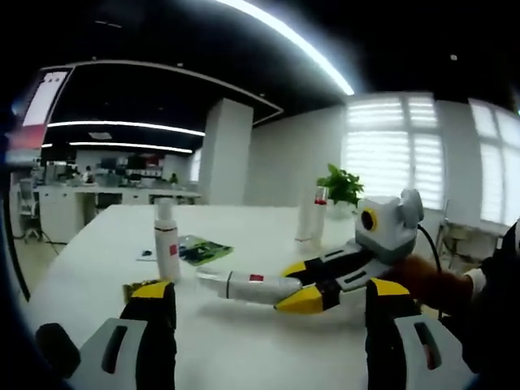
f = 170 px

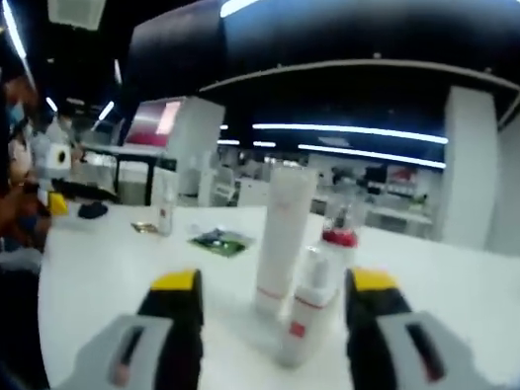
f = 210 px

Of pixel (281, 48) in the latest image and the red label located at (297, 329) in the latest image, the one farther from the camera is pixel (281, 48) in the latest image.
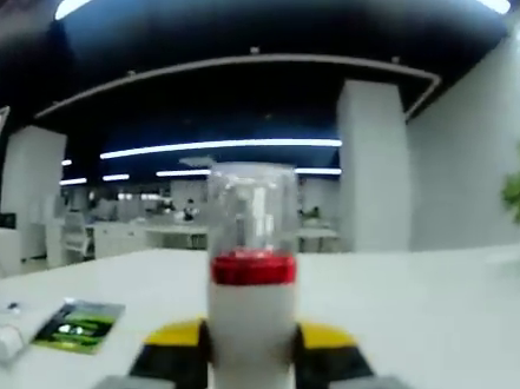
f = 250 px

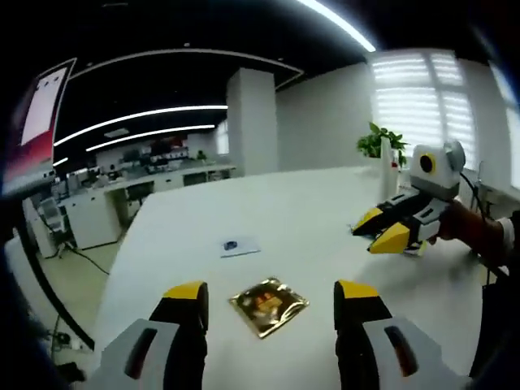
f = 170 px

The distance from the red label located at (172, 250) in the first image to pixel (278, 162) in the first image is 11 feet.
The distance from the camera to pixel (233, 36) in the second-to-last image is 7 feet.
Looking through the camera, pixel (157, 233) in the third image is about 9 feet away.
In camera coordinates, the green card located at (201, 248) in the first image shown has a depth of 1 foot.
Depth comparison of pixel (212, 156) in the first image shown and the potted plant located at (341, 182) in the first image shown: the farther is pixel (212, 156) in the first image shown.
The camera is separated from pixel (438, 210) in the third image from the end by 7 feet.
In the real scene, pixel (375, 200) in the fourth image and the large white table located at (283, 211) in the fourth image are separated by 1 foot, point to point.
